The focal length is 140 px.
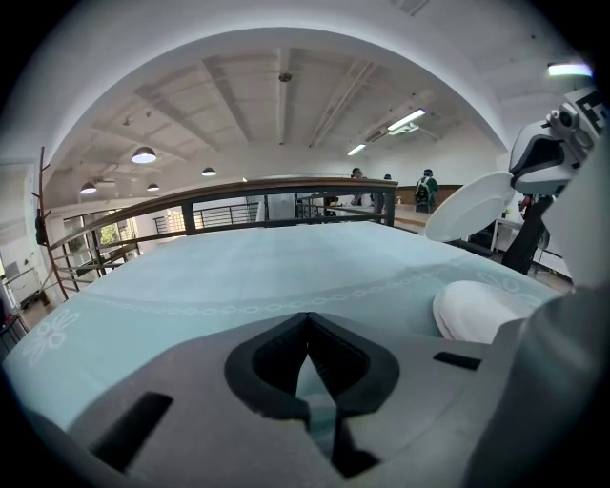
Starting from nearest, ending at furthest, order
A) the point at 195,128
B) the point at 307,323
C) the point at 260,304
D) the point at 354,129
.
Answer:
the point at 307,323 → the point at 260,304 → the point at 195,128 → the point at 354,129

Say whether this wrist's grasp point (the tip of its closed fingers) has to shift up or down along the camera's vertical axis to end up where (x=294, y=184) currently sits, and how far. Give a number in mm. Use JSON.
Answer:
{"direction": "up", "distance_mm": 354}

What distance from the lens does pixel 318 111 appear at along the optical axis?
11.013 ft

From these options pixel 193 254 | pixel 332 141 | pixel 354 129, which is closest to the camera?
pixel 193 254

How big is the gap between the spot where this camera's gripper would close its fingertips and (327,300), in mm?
70

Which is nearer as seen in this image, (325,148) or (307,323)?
(307,323)

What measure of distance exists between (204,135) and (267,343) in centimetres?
623.2

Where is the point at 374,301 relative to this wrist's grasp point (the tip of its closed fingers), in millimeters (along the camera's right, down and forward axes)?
(79, 21, 53)

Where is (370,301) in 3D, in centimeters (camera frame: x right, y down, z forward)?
(8.2, 7.5, 16.4)

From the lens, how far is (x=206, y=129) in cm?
340.8

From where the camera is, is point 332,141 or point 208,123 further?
point 332,141

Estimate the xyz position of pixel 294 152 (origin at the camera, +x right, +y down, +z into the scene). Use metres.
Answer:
(-0.393, -3.658, 5.361)

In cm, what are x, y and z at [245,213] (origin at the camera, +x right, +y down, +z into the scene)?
(-256.4, -126.9, 594.9)

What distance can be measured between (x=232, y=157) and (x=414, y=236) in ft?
21.370

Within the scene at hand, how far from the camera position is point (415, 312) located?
13.5cm

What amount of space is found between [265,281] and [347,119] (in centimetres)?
530.4

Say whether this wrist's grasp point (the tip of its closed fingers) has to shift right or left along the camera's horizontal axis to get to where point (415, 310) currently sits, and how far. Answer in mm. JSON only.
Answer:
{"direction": "right", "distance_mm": 122}

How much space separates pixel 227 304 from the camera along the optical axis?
0.548ft

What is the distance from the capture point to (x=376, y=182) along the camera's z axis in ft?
2.602

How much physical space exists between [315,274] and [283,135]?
19.833 feet

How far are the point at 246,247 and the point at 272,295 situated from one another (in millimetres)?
247

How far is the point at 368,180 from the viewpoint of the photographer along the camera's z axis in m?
0.787

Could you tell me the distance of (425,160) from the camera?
3.381 m

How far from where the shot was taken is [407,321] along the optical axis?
125mm

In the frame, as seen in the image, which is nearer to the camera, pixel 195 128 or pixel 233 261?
pixel 233 261

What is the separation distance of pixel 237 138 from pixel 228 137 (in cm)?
36.4

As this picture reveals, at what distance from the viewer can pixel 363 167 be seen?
592.1 centimetres
